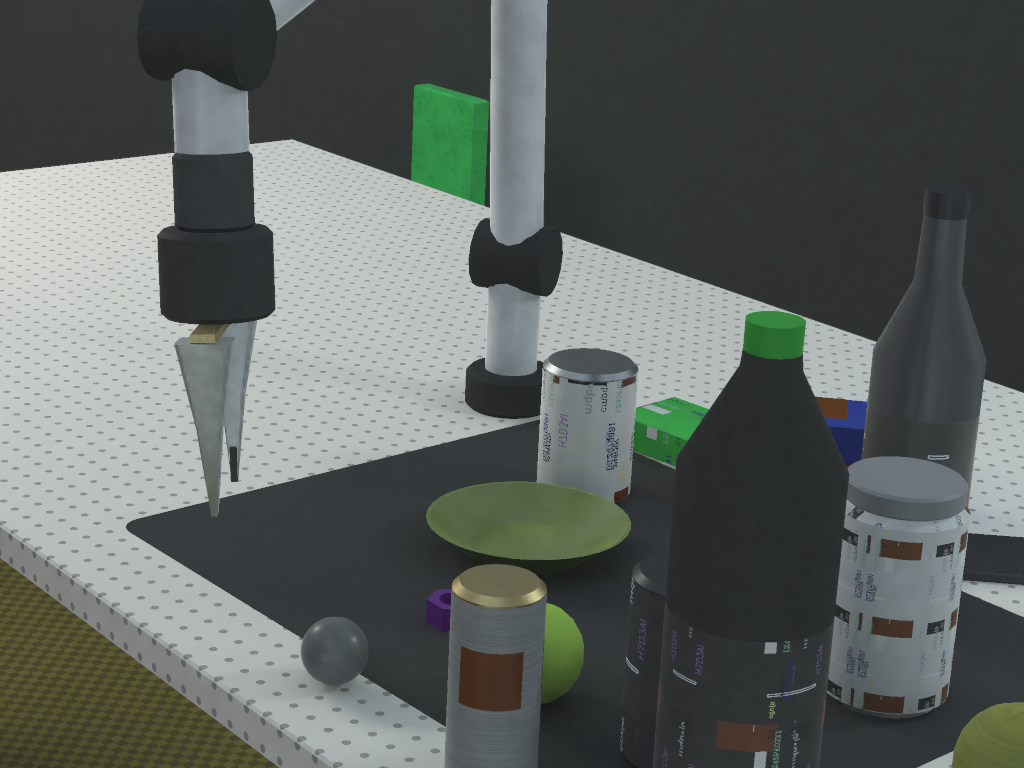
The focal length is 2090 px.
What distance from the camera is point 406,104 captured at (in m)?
4.321

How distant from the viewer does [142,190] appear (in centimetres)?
253.8

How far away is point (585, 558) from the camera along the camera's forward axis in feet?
4.879

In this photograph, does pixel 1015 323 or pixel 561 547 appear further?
pixel 1015 323

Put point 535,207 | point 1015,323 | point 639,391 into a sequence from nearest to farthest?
point 535,207 < point 639,391 < point 1015,323

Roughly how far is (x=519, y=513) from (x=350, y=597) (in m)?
0.188

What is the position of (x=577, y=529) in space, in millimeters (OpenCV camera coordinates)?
(49, 109, 1566)

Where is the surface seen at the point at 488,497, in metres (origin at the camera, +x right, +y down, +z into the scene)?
(-0.018, 0.086, 1.588)

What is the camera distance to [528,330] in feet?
5.928

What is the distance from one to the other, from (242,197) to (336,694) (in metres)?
0.315

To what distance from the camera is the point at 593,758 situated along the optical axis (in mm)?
1246

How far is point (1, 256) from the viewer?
7.316 feet

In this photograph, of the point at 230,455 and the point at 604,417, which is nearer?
the point at 230,455

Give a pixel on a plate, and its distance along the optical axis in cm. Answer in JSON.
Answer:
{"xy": [528, 524], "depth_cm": 157.7}

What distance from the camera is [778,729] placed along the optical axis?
1.067 metres

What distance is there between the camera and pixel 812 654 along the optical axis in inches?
41.87

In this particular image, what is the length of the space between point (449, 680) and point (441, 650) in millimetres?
205

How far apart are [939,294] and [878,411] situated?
0.090 metres

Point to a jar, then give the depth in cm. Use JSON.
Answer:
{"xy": [898, 586], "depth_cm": 127.9}
